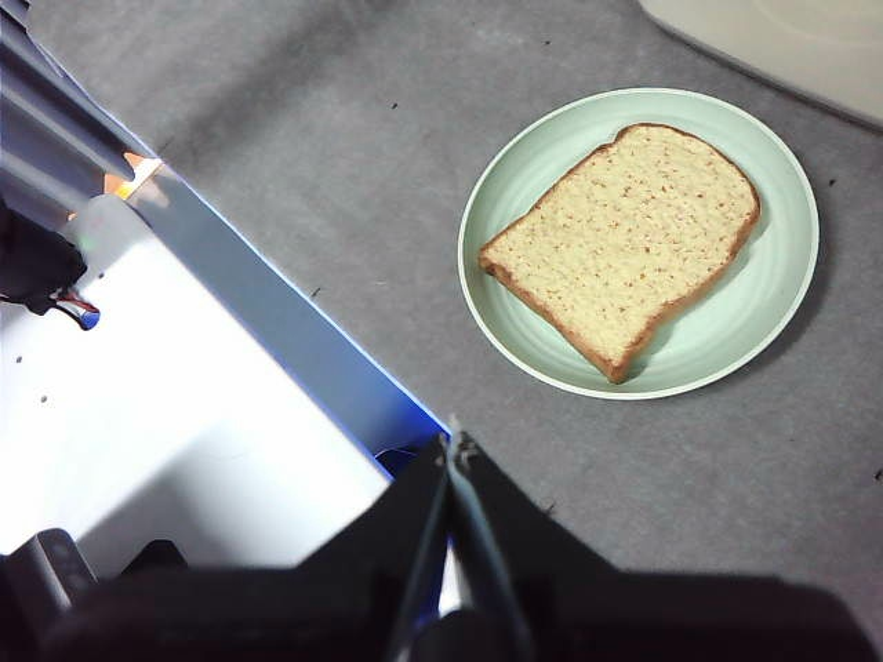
Query: Tell me the width of the bread in the real world. Give it in centimeters. Answer in JSON.
Result: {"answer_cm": 14.2}
Query: For a 30 centimeters opening, is the plate narrow enough? Answer in JSON.
Result: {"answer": true}
